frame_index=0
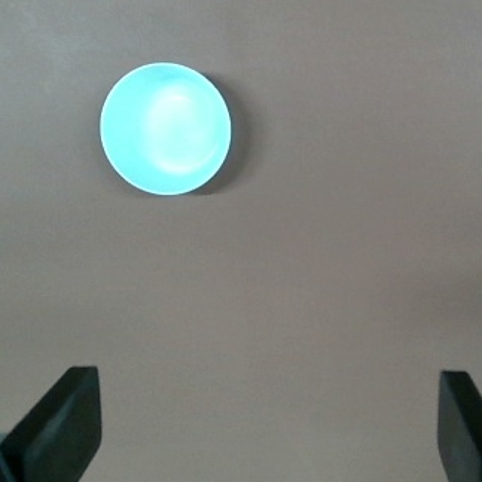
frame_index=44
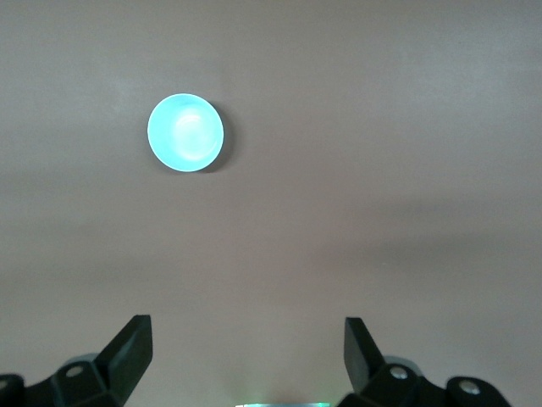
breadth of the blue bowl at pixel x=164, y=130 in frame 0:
12.0 cm
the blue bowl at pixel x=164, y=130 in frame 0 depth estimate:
55.9 cm
